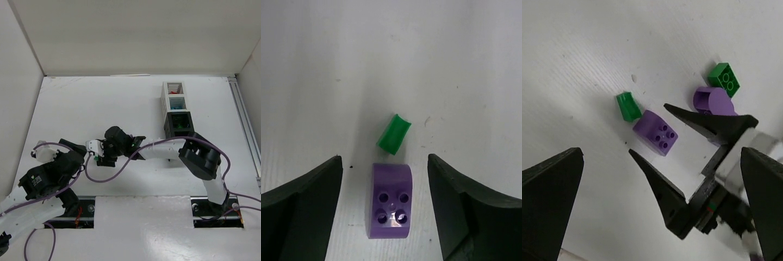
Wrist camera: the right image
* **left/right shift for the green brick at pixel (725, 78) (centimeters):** right: 8.9
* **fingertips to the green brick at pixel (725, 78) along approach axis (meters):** 0.218
